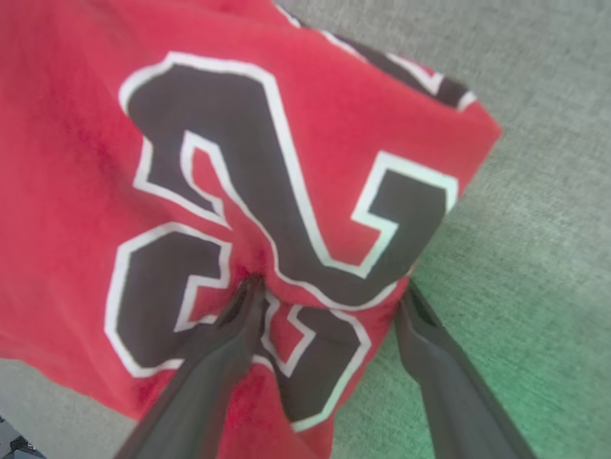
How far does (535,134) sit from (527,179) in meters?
0.011

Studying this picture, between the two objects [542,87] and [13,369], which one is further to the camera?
[13,369]

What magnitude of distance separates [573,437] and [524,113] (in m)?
0.084

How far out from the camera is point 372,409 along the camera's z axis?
90 mm

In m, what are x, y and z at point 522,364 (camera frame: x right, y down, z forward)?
(0.055, 0.035, 0.077)

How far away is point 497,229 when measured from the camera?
0.251ft

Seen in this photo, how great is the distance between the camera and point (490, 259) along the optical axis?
0.077 meters

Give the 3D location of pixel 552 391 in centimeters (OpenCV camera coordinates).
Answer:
(6.3, 4.1, 7.5)

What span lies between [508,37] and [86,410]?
0.196 metres

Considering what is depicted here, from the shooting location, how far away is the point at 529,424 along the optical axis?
0.255ft

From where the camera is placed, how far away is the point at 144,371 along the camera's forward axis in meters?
0.084

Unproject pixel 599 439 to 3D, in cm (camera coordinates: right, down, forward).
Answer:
(7.5, 5.4, 7.3)

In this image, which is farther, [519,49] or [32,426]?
[32,426]

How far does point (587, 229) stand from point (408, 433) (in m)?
0.072

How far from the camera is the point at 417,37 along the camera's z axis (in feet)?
0.261

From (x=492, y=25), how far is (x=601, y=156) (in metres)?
0.042

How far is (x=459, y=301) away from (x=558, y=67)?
63mm

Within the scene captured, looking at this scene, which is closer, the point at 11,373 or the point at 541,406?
the point at 541,406

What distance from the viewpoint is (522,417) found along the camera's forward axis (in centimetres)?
7.8

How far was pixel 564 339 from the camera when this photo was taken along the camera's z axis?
74 millimetres

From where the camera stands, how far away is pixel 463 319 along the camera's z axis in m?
0.080
